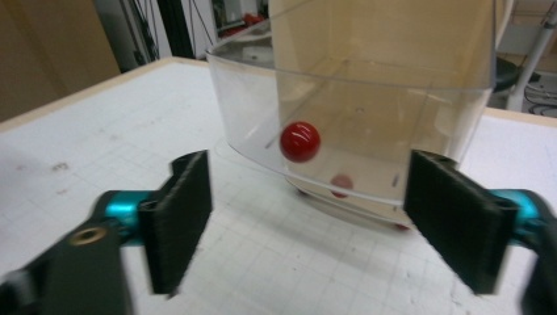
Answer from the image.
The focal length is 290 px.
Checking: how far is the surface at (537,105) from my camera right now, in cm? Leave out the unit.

152.6

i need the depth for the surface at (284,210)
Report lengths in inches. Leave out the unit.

10.5

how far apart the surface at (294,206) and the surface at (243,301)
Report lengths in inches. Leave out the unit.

3.8

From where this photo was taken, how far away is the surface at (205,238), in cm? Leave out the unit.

24.5

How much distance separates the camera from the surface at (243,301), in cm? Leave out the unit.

20.0

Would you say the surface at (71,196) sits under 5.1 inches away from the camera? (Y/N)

N.

